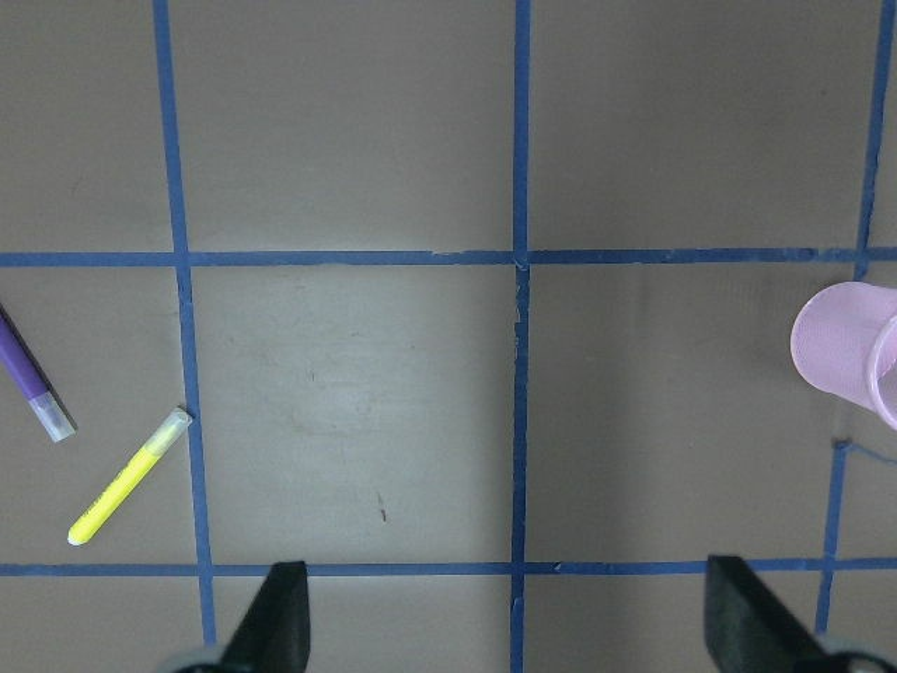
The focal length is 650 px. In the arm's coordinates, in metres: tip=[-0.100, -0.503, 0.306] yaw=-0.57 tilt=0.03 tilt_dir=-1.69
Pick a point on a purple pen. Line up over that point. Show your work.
Purple pen: at (14, 356)
Going straight down, the gripper lands at: (467, 359)
Error right in the image: about -0.325 m
Error up in the image: about 0.011 m
Image right, in the arm's axes = (cos(yaw), sin(yaw)) = (cos(-0.57), sin(-0.57)) = (0.842, -0.540)
Image up, in the arm's axes = (-sin(yaw), cos(yaw)) = (0.540, 0.842)
Move = error right * image right + error up * image up = -0.325 * (0.842, -0.540) + 0.011 * (0.540, 0.842) = (-0.268, 0.185) m
New position = tip + move = (-0.100, -0.503) + (-0.268, 0.185) = (-0.368, -0.318) m
Length of the move = sqrt((-0.268)^2 + 0.185^2) = 0.326 m
Lined up to begin with (within 0.02 m)? 0.326 >= 0.02, so no
